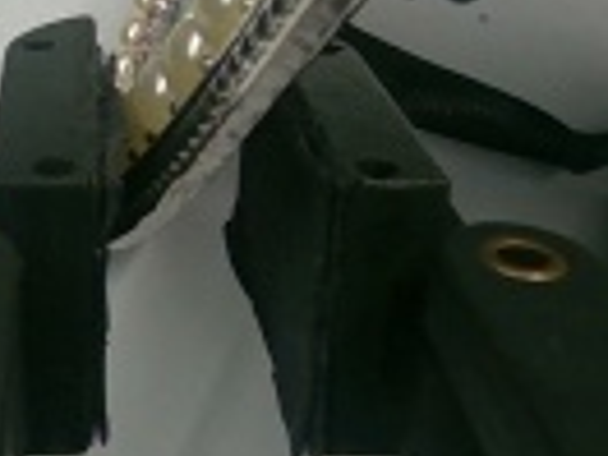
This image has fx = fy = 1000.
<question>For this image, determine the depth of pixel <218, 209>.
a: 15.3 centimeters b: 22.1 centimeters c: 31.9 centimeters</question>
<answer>a</answer>
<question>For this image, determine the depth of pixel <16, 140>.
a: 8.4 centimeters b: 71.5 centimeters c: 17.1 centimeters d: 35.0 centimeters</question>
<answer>a</answer>
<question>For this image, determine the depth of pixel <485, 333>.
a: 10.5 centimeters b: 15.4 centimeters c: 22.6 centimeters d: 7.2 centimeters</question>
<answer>d</answer>
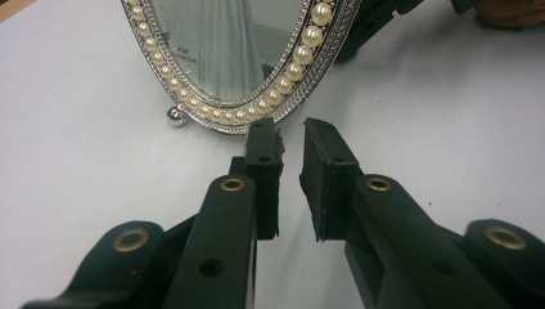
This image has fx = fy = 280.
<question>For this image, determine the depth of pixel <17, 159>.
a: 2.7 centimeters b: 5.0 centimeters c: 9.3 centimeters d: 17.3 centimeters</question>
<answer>d</answer>
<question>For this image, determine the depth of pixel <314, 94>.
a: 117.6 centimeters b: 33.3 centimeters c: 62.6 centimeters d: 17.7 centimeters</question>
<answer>d</answer>
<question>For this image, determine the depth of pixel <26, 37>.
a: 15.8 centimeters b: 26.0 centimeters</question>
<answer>b</answer>
